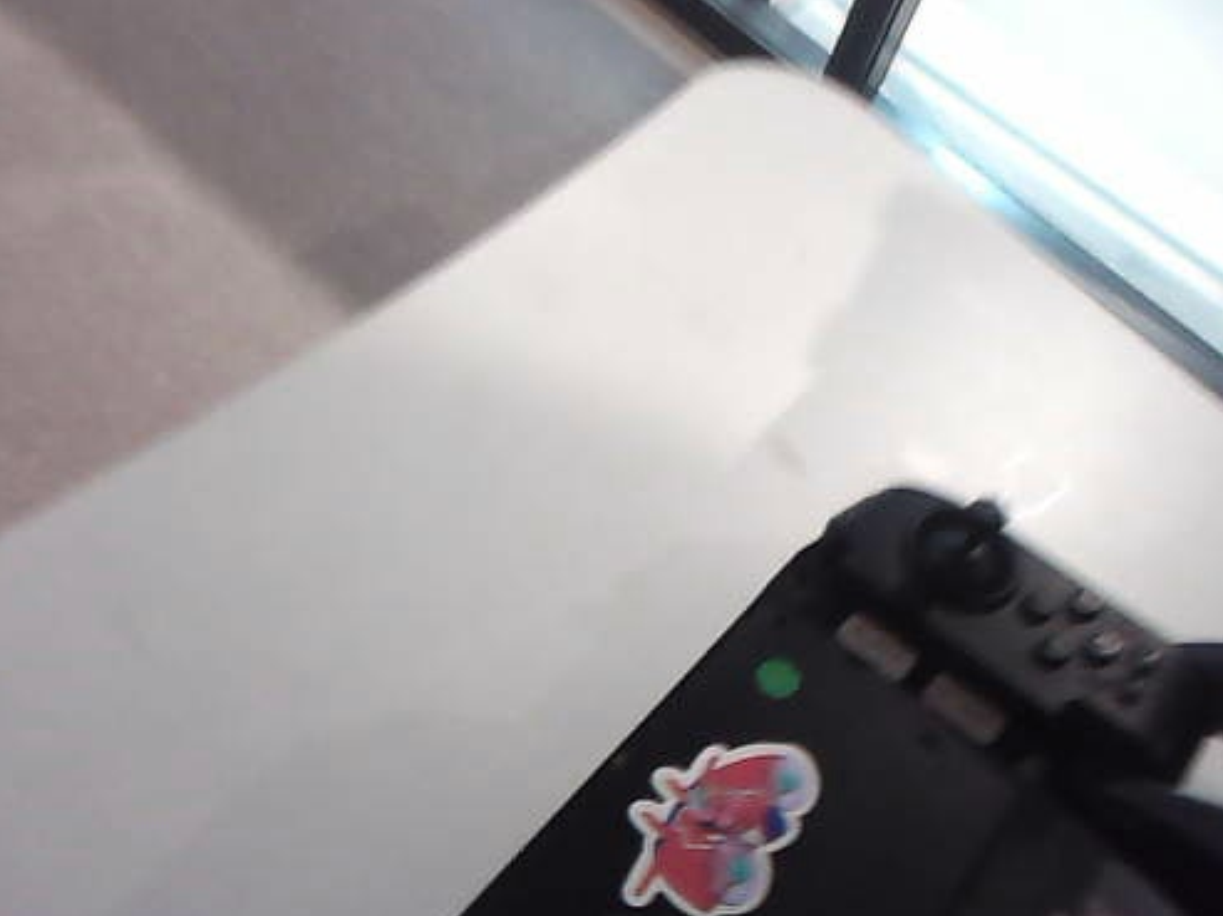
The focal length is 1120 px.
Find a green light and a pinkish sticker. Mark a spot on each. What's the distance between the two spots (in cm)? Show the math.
Green light: at (780, 678), depth ≈ 28.2 cm
Pinkish sticker: at (735, 808), depth ≈ 26.0 cm
Offset in the image plane ≈ 2.9 cm
Depth offset = 28.2 − 26.0 = 2.2 cm
Distance = √(offset in the image plane² + depth offset²) = √(2.9² + 2.2²) = 3.6 cm
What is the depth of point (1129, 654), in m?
0.296
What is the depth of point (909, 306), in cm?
41.2
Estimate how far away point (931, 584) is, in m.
0.295
